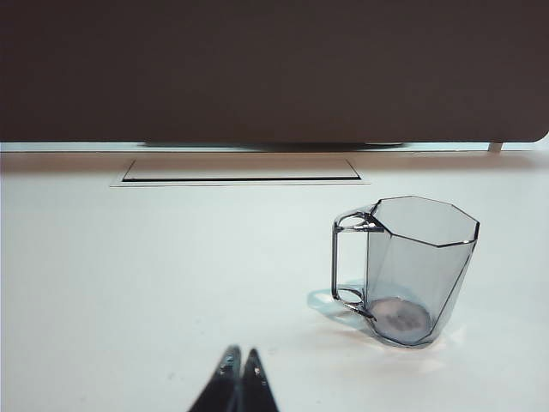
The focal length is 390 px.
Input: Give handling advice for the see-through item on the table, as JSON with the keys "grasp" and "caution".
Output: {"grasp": "Grip it gently by the handle or around the sides", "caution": "It may be breakable, so avoid squeezing hard or dropping it"}
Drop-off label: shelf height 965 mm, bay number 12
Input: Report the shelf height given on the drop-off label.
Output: The shelf height is 965 mm.
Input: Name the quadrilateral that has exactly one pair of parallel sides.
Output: A trapezoid (trapezium)
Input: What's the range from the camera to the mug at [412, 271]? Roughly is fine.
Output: 0.28 m
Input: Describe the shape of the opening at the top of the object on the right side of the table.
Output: A many-sided polygon
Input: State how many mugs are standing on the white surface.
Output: There is one mug on the white surface.
